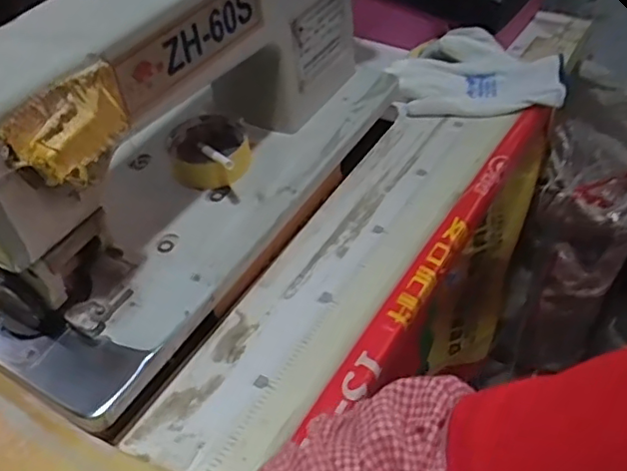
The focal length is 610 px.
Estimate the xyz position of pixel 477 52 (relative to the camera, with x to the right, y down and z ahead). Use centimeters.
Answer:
(20.5, -22.8, 76.3)

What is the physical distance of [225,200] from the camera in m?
0.58

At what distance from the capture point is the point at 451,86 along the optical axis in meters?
0.75

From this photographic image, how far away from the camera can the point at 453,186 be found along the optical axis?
66.2cm

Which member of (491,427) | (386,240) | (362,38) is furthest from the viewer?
(362,38)

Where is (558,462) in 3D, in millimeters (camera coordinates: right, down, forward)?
(104, 96, 259)

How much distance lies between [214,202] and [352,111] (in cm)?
19.4

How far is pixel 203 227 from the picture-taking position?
562mm

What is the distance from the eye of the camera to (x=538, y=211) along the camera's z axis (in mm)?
921

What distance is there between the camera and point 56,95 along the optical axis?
38.2cm

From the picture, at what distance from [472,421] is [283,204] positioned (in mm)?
331

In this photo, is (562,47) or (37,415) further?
(562,47)

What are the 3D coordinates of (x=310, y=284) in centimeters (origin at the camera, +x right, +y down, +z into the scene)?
(-0.3, 4.6, 57.1)

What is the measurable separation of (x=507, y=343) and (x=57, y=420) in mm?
991

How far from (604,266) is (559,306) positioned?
0.13m

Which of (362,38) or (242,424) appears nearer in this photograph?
(242,424)

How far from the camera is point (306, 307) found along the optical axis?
55.5 centimetres

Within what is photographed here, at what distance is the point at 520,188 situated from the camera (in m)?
0.83

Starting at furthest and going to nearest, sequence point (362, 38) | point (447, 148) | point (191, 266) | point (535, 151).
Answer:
point (362, 38), point (535, 151), point (447, 148), point (191, 266)

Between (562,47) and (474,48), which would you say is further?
(562,47)

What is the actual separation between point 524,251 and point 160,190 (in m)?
0.64

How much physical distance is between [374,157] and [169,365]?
13.73 inches

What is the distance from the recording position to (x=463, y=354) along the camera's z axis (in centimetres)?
103.9
